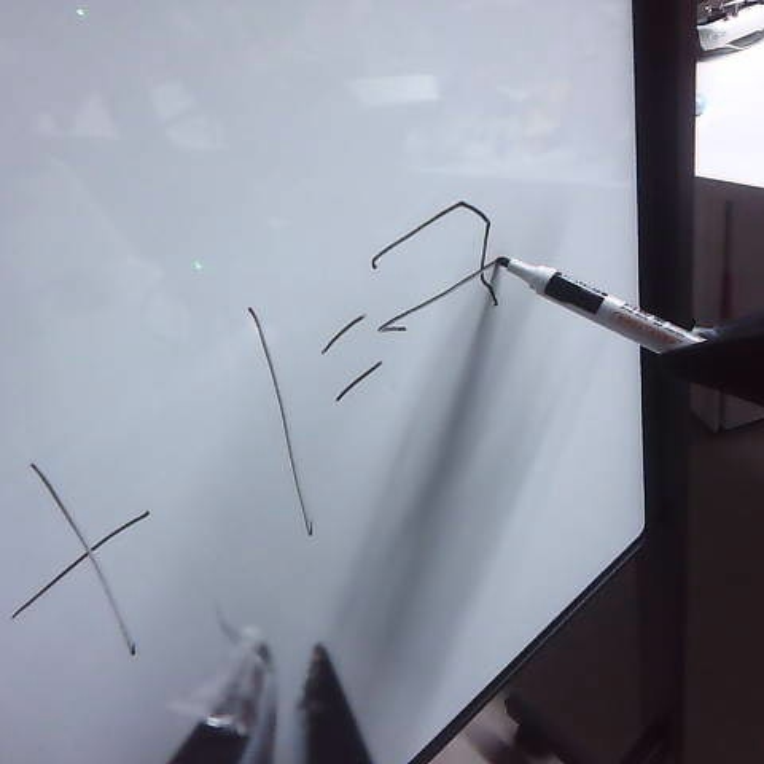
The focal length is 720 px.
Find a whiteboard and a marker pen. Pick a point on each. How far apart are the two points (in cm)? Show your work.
Whiteboard: pixel (80, 183), depth ≈ 24.0 cm
Marker pen: pixel (604, 309), depth ≈ 34.4 cm
Offset across the image ≈ 21.1 cm
Depth offset = 34.4 - 24.0 = 10.4 cm
Distance = sqrt(offset across the image^2 + depth offset^2) = sqrt(21.1^2 + 10.4^2) = 23.5 cm
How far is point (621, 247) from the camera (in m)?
0.448
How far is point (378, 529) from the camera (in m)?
0.391
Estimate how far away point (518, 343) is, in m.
0.414
